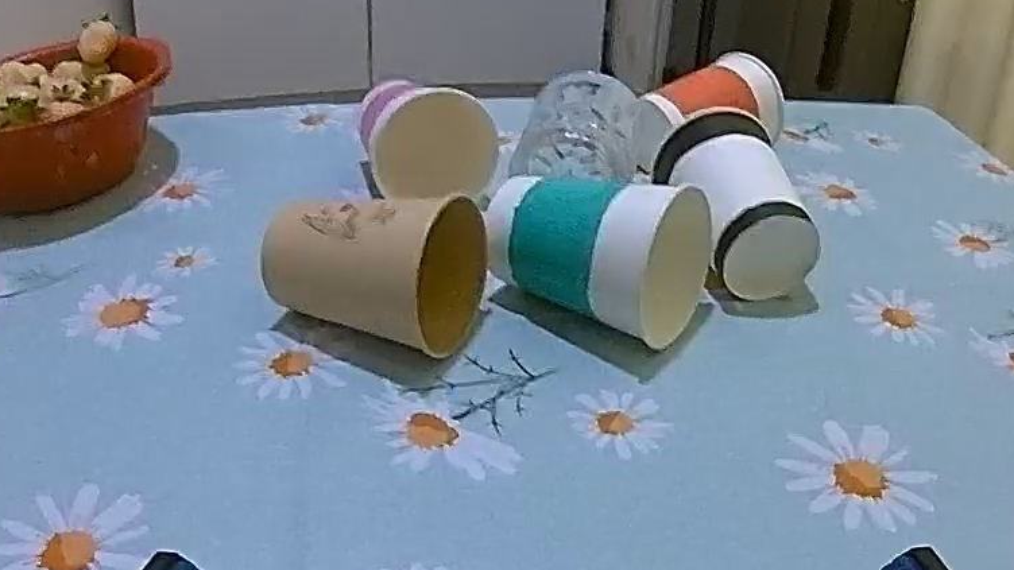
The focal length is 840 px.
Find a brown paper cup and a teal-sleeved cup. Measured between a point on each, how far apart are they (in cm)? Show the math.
Brown paper cup: at (398, 270), depth ≈ 32.8 cm
Teal-sleeved cup: at (608, 251), depth ≈ 35.1 cm
Difference across the image ≈ 8.6 cm
Depth difference = 35.1 - 32.8 = 2.3 cm
Total distance = sqrt(difference across the image^2 + depth difference^2) = sqrt(8.6^2 + 2.3^2) = 8.9 cm
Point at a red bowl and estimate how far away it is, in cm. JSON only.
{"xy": [39, 166], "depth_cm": 42.6}
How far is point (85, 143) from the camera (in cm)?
43.8
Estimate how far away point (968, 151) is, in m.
0.63
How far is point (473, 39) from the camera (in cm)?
168.9
